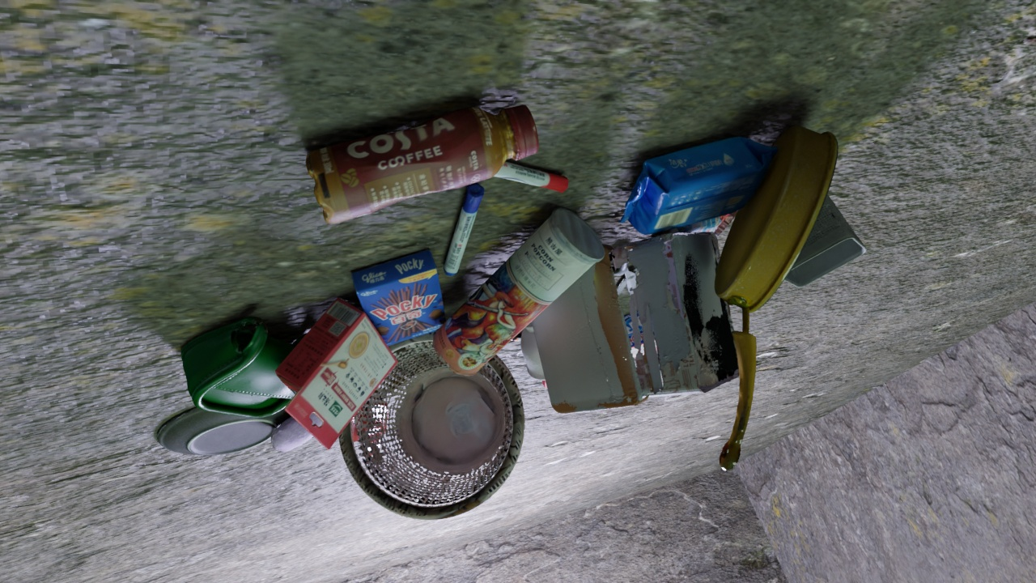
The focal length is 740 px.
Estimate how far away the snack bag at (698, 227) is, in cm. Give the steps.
Edge pixels: (660, 234), (735, 214)
True size ~ 9.2 cm
Apparent size = sqrt((735 - 660)**2 + (234 - 214)**2) = 78 px
Depth = focal length * true size / apparent size = 740 * 9.2 / 78 = 87.3 cm
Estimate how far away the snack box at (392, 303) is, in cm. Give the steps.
Edge pixels: (362, 308), (440, 285)
True size ~ 9.0 cm
Apparent size = sqrt((440 - 362)**2 + (308 - 285)**2) = 81 px
Depth = focal length * true size / apparent size = 740 * 9.0 / 81 = 82.2 cm
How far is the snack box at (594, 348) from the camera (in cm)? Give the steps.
Edge pixels: (533, 322), (641, 392)
True size ~ 19.7 cm
Apparent size = sqrt((641 - 533)**2 + (392 - 322)**2) = 129 px
Depth = focal length * true size / apparent size = 740 * 19.7 / 129 = 113.0 cm
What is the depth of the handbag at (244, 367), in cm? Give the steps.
Edge pixels: (181, 350), (290, 350)
True size ~ 11.7 cm
Apparent size = 290 - 181 = 109 px
Depth = focal length * true size / apparent size = 740 * 11.7 / 109 = 79.4 cm
